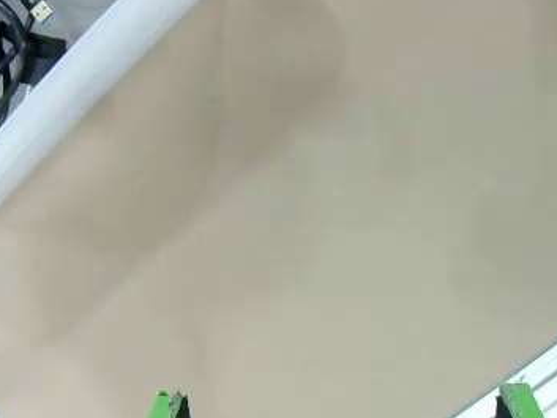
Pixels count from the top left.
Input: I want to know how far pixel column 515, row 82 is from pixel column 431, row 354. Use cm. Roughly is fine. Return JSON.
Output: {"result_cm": 20}
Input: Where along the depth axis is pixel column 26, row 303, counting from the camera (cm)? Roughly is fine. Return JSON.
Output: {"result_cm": 42}
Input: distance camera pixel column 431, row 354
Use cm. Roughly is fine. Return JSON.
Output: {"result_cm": 39}
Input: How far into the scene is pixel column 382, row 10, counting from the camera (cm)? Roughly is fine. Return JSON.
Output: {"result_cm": 37}
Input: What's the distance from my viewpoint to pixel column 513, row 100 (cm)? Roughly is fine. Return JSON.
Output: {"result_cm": 37}
